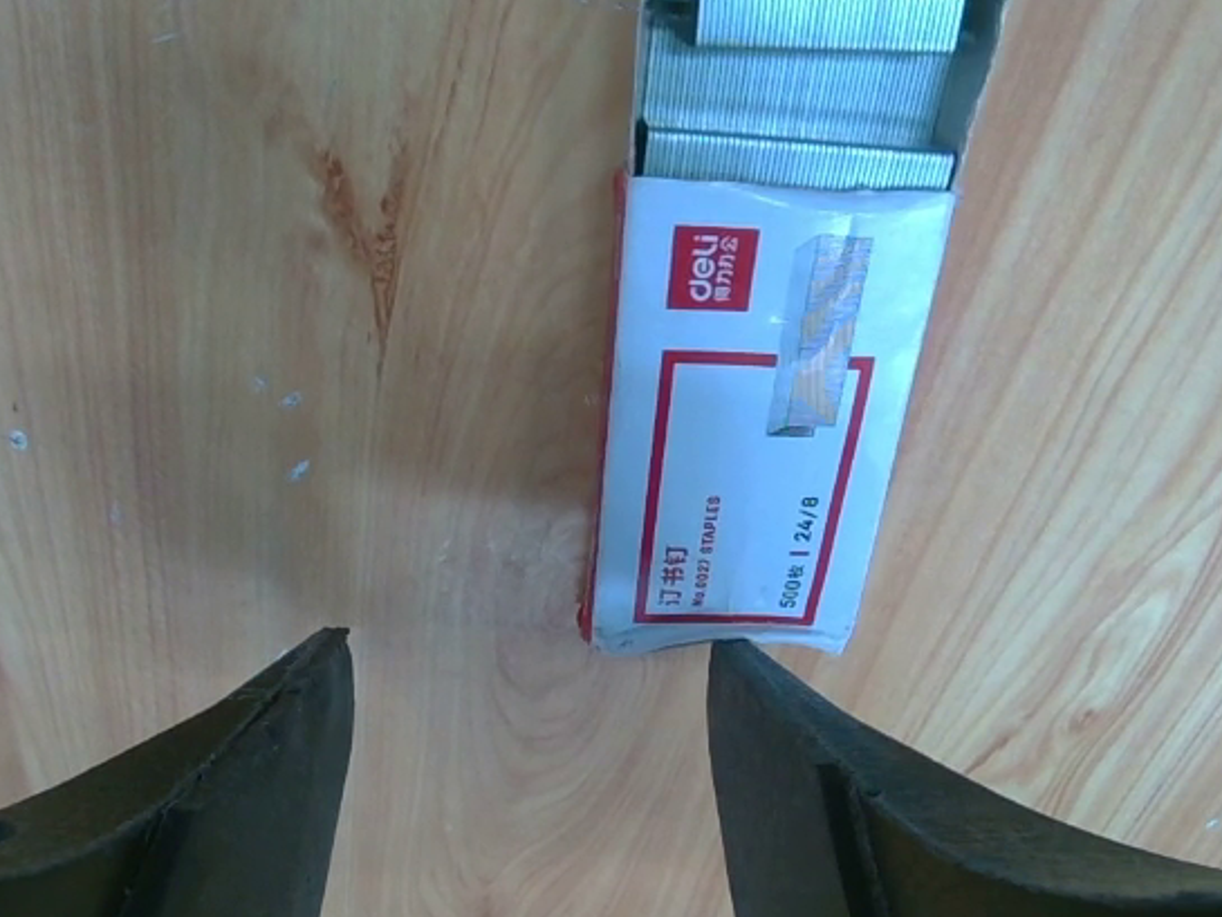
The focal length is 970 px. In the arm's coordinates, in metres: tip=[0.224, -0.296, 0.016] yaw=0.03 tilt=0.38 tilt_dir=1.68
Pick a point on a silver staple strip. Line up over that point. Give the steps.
Silver staple strip: at (689, 155)
Spot straight below the gripper: (530, 625)
Gap right in the image ≈ 0.017 m
Gap up in the image ≈ 0.073 m
Image right, in the arm's axes = (cos(yaw), sin(yaw)) = (cos(0.03), sin(0.03)) = (1.000, 0.030)
Image up, in the arm's axes = (-sin(yaw), cos(yaw)) = (-0.030, 1.000)
Move = gap right · image right + gap up · image up = 0.017 · (1.000, 0.030) + 0.073 · (-0.030, 1.000) = (0.015, 0.074) m
New position = tip + move = (0.224, -0.296) + (0.015, 0.074) = (0.239, -0.222) m
Length of the move = √(0.015² + 0.074²) = 0.076 m
Lined up before the move (within 0.02 m)? 0.076 ≥ 0.02, so no
